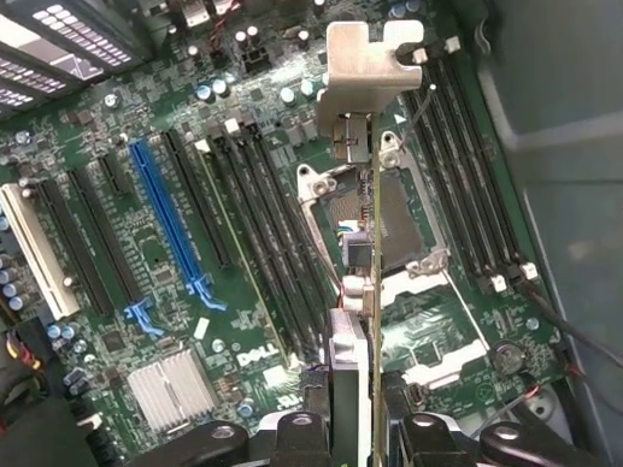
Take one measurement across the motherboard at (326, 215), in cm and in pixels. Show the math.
Real span ≈ 30.5 cm
Opposite edges: (48, 339), (496, 140)
Span in the image = √((496 - 48)² + (339 - 140)²) = 490 px
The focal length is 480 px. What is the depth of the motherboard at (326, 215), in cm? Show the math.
Distance from the camera = focal length × real span / span in the image = 480 × 30.5 / 490 = 29.9 cm
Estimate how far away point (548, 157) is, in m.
0.25
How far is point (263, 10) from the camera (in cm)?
27.6
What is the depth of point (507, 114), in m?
0.28
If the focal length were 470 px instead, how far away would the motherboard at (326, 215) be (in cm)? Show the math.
Distance from the camera = focal length × real span / span in the image = 470 × 30.5 / 490 = 29.3 cm
